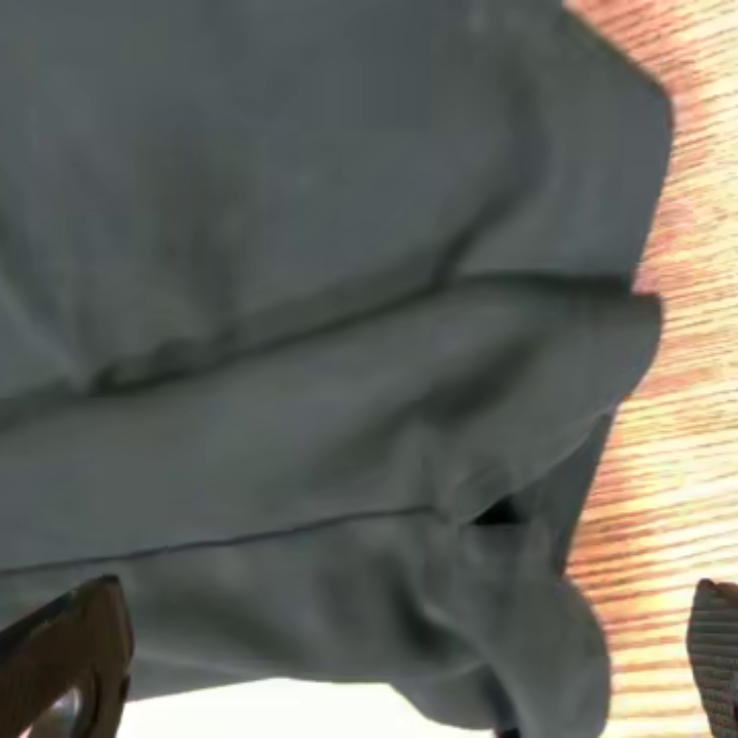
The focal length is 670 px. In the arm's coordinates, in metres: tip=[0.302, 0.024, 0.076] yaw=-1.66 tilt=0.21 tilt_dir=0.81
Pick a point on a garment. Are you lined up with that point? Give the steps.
Garment: pixel (185, 308)
Spot straight below the gripper: (477, 411)
Gap right in the picture ≈ -0.083 m
Gap up in the picture ≈ 0.022 m
Picture right, in the arm's axes = (cos(yaw), sin(yaw)) = (cos(-1.66), sin(-1.66)) = (-0.089, -0.996)
Picture up, in the arm's axes = (-sin(yaw), cos(yaw)) = (0.996, -0.089)
Move = gap right × picture right + gap up × picture up = -0.083 × (-0.089, -0.996) + 0.022 × (0.996, -0.089) = (0.029, 0.081) m
Goal = tip + move = (0.302, 0.024) + (0.029, 0.081) = (0.331, 0.105) m
Length of the move = √(0.029² + 0.081²) = 0.086 m
Lined up (within 0.02 m)? 0.086 ≥ 0.02, so no
